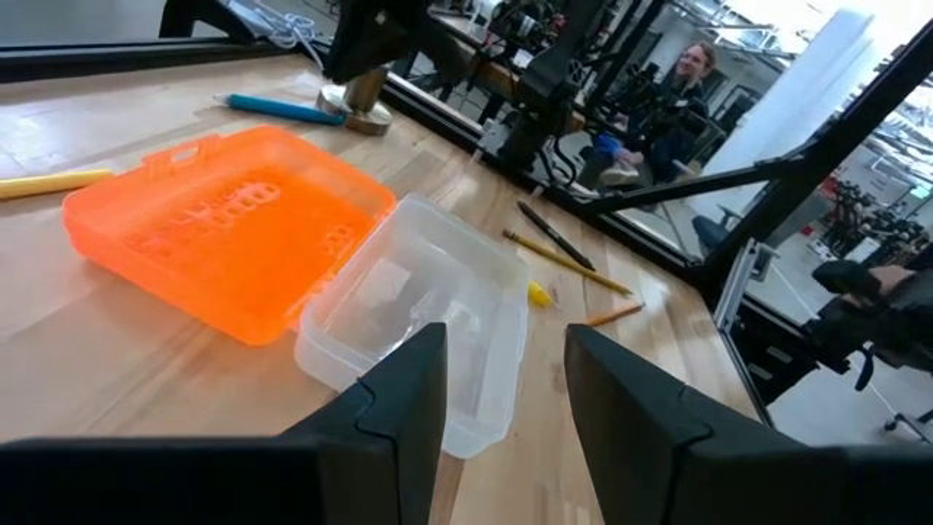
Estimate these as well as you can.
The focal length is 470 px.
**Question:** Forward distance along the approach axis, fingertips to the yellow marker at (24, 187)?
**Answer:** 7.0 inches

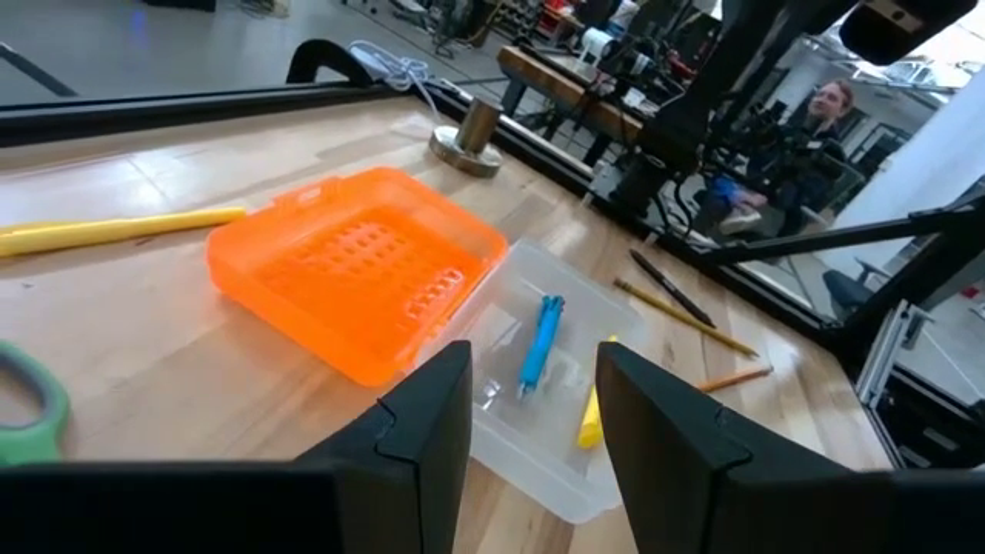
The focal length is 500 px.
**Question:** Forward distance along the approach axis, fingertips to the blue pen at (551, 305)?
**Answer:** 11.5 inches

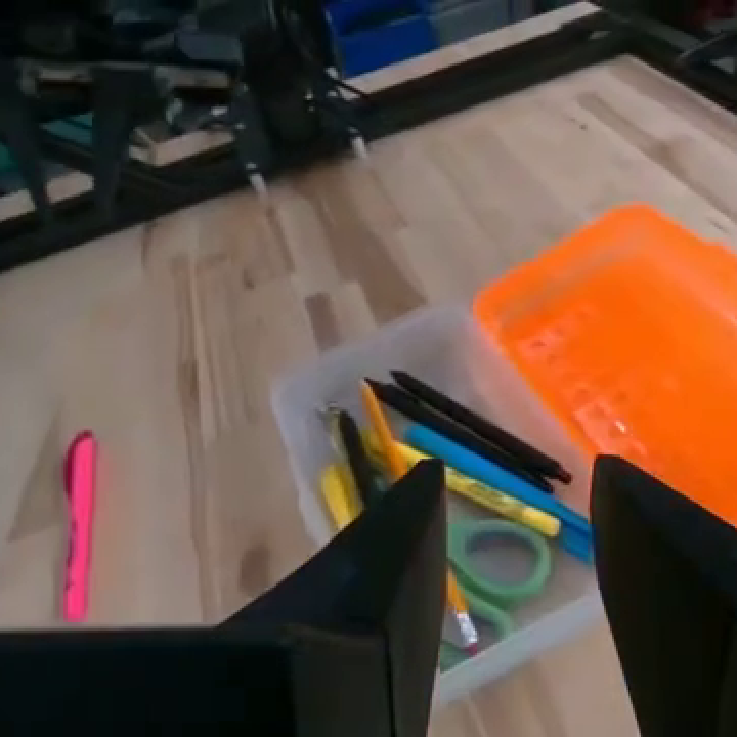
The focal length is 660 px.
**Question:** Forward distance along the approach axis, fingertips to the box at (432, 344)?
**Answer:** 12.3 inches

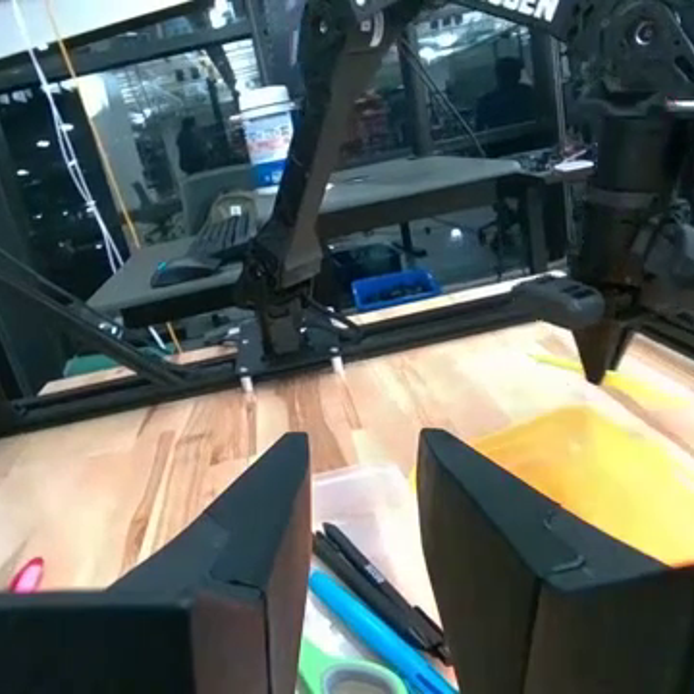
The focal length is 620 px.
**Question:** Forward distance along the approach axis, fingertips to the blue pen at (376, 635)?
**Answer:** 5.8 inches

